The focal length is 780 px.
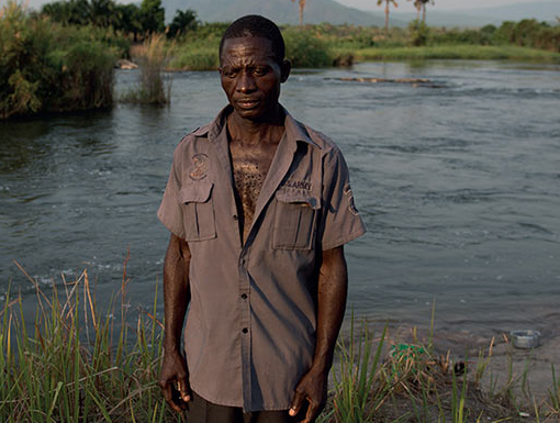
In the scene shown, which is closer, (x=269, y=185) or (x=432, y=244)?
(x=269, y=185)

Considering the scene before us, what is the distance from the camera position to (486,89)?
30.0m

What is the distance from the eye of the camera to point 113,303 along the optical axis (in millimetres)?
7096

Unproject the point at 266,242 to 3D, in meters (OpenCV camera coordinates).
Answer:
(-0.04, 0.08, 2.14)

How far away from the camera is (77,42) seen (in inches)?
837

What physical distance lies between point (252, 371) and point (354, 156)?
1300cm

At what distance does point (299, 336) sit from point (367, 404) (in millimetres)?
1695

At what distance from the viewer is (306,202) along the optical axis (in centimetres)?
212

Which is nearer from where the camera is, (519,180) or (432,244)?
(432,244)

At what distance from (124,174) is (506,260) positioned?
6.73 metres

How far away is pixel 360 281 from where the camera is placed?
312 inches

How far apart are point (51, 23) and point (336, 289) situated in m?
20.3

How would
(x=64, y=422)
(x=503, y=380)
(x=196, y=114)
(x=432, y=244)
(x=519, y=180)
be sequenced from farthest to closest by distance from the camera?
(x=196, y=114) > (x=519, y=180) > (x=432, y=244) > (x=503, y=380) > (x=64, y=422)

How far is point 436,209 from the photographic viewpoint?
1125 centimetres

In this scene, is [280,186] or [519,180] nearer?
[280,186]

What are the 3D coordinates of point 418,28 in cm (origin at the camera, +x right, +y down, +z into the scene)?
(1213, -1603, 6783)

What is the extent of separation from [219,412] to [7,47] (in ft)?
59.5

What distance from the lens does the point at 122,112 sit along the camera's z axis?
20.5 meters

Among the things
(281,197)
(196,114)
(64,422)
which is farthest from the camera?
(196,114)

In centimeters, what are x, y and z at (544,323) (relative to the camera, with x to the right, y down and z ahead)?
(220, 93, 659)

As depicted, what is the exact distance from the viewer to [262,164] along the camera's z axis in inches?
86.4

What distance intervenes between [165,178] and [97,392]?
9.17 meters

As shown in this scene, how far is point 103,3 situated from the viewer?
156 ft
